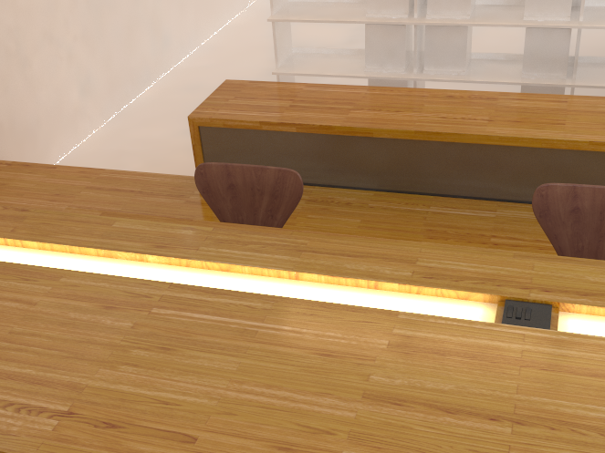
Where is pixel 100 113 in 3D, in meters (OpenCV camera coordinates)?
(-1.39, -0.78, 5.62)

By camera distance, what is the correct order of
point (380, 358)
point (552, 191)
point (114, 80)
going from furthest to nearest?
point (114, 80), point (552, 191), point (380, 358)

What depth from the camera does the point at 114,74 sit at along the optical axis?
5.75m

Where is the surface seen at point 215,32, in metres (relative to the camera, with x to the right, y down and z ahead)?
(-0.78, -1.74, 7.33)

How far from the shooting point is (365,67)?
4.94 metres

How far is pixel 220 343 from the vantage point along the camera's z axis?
154 cm

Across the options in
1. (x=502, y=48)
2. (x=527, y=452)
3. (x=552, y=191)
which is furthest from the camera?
(x=502, y=48)

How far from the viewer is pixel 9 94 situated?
4673mm

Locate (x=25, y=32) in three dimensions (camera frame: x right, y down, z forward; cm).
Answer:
(-162, -113, 476)

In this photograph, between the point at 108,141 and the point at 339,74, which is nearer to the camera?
the point at 339,74

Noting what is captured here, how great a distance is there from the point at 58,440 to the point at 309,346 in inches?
18.7

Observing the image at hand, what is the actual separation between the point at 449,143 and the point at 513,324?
2284mm

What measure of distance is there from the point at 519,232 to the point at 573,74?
147cm

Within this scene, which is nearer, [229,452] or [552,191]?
[229,452]

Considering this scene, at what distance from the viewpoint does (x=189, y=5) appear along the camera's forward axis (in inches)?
267

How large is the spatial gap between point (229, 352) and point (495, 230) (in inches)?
90.4

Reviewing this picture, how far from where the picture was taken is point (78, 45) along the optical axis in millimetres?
5298

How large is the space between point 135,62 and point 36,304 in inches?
180

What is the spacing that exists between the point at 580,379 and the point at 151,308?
0.84 meters

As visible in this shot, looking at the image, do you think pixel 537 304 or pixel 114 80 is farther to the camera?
pixel 114 80

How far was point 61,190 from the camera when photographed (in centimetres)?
420

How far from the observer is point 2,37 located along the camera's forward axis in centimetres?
458

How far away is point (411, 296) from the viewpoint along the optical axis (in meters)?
1.67
